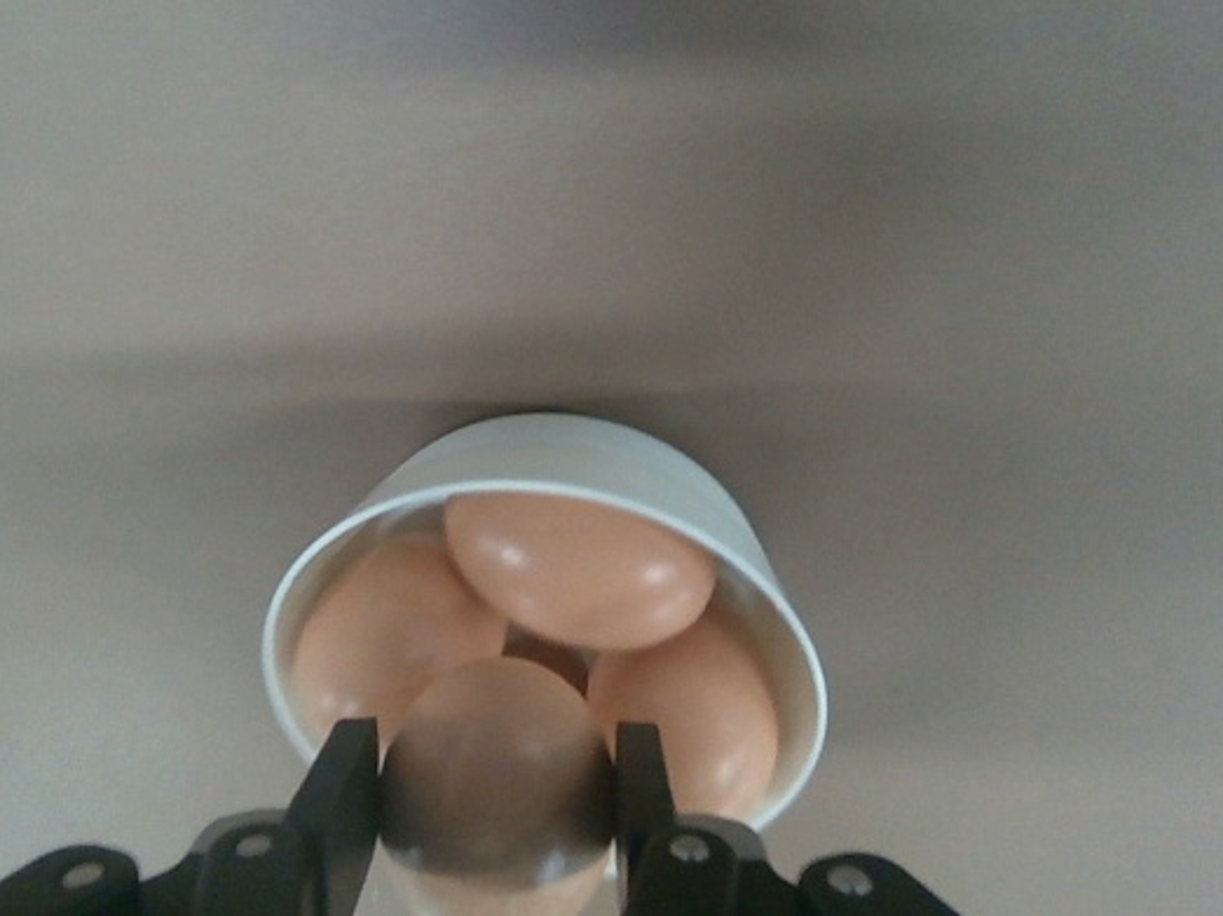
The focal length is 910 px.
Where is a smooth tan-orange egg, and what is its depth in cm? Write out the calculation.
Pixel: (401, 619)
Edges: (301, 708), (461, 579)
Span in pixels = sqrt((461 - 301)^2 + (708 - 579)^2) = 206 px
True span: about 4.2 cm
Depth = focal length * true span / span in pixels = 910 * 4.2 / 206 = 18.6 cm
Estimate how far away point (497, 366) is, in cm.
20.3
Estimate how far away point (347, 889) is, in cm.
13.7
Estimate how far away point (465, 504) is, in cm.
18.2
